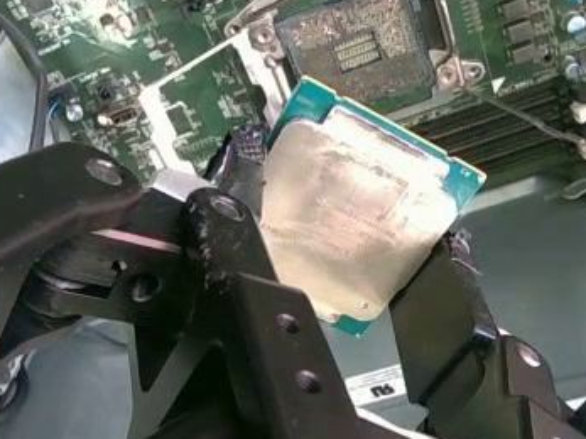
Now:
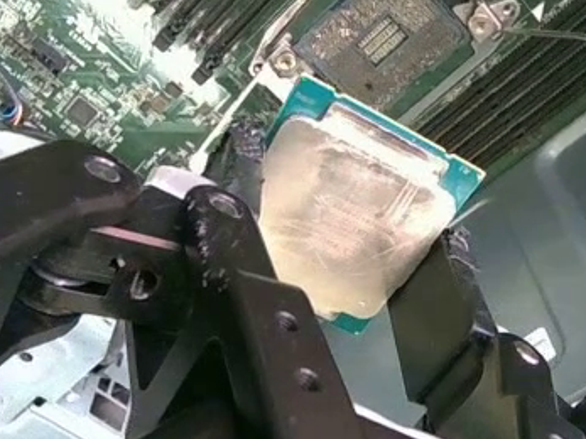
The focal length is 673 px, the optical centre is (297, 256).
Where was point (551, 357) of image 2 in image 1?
hidden
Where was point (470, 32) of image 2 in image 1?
[435, 78]
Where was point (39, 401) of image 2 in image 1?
out of view
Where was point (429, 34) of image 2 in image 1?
[400, 64]
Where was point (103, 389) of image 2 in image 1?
out of view
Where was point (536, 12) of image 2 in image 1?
[495, 84]
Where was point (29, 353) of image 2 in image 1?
out of view
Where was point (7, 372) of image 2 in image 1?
out of view
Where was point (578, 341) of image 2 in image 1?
hidden
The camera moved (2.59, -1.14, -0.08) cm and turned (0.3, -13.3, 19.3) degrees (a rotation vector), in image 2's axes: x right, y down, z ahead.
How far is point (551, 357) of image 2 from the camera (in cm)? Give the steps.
Same point in image 1: hidden, so can't triangulate
Depth by eye ≈ 23.9 cm
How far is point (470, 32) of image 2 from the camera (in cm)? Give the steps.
Same point in image 1: (435, 78)
Lens distortion: small
Corrected for the turn = (435, 78) rotated by (-0.3, 13.3, -19.3) degrees = (532, 5)
Disparity in x = 532 - 470 = 62 px
Pixels from centre = 532 - 297 = 235 px
Depth = (focal length × move right - pixels from centre × move ahead) / disparity = (673 × 2.59 - 235 × (-0.08)) / 62 = (1743.07 - (-18.8)) / 62 = 1761.87 / 62 = 28.4 cm
